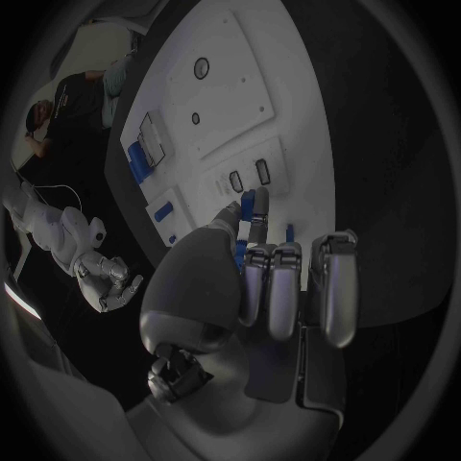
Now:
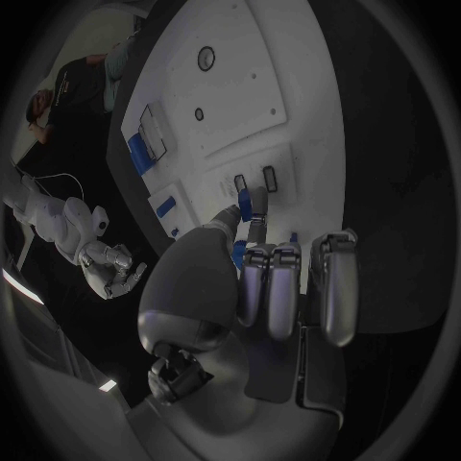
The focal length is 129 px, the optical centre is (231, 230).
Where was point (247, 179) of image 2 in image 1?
[241, 174]
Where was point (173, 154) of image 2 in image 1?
[171, 159]
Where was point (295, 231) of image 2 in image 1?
[290, 223]
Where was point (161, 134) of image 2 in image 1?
[160, 140]
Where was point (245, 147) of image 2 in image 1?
[238, 145]
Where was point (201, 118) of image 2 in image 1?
[197, 122]
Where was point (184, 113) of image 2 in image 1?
[182, 119]
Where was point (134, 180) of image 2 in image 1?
[132, 190]
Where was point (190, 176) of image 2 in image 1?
[187, 179]
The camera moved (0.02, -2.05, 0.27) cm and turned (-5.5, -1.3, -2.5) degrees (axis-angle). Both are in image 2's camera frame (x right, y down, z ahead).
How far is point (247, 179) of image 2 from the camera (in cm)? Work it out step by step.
In image 1: (241, 174)
Lens distortion: too large to triangulate
Estimated depth ≈ 14.0 cm
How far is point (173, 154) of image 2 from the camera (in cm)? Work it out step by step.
In image 1: (171, 159)
Lens distortion: too large to triangulate
Estimated depth ≈ 18.4 cm
